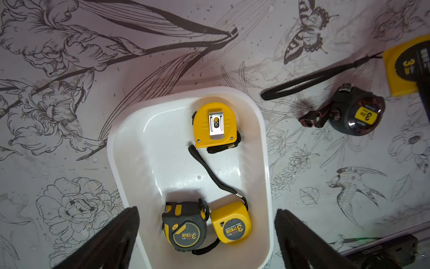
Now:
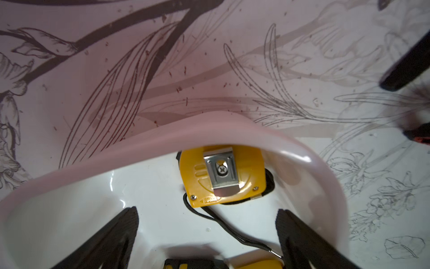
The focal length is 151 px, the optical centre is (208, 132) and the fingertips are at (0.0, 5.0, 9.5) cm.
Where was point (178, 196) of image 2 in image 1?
[184, 149]
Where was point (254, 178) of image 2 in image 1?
[231, 131]
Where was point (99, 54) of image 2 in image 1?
[157, 58]
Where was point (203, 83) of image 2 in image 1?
[209, 82]
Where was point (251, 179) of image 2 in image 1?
[230, 131]
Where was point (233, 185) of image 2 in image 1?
[221, 133]
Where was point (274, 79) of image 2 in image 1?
[242, 86]
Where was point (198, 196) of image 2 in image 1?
[201, 140]
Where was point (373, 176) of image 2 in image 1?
[289, 145]
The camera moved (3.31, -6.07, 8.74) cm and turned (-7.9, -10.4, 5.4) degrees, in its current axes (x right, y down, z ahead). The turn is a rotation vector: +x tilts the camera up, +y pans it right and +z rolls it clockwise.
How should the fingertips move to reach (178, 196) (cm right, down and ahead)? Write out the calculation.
Match in image 1: (184, 149)
Lens distortion: small
Without the rotation = (184, 149) rotated by (7.9, 10.4, -5.4) degrees = (212, 129)
Disparity in y = 129 - 196 = -67 px
Pixels from centre = 129 - 132 = -3 px
Depth = (focal length × move down - pixels from centre × move ahead) / disparity = (151 × (-6.07) - (-3) × 8.74) / (-67) = (-916.57 - (-26.22)) / (-67) = -890.35 / (-67) = 13.3 cm
Right of the camera ≈ -2.6 cm
Down from the camera ≈ 5.3 cm
Offset = (right, down, depth) - fingertips = (-2.6, 5.3, 13.3) - (0.0, 5.0, 9.5) = (-2.6, 0.3, 3.8) cm
Between the fingers? no
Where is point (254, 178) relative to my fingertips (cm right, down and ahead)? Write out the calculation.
Match in image 1: (231, 131)
Lens distortion: small
Without the rotation = (231, 131) rotated by (7.9, 10.4, -5.4) degrees = (259, 106)
Disparity in y = 106 - 178 = -72 px
Pixels from centre = 106 - 132 = -26 px
Depth = (focal length × move down - pixels from centre × move ahead) / disparity = (151 × (-6.07) - (-26) × 8.74) / (-72) = (-916.57 - (-227.24)) / (-72) = -689.33 / (-72) = 9.6 cm
Right of the camera ≈ 2.9 cm
Down from the camera ≈ 2.7 cm
Offset = (right, down, depth) - fingertips = (2.9, 2.7, 9.6) - (0.0, 5.0, 9.5) = (2.9, -2.3, 0.1) cm
Between the fingers? no
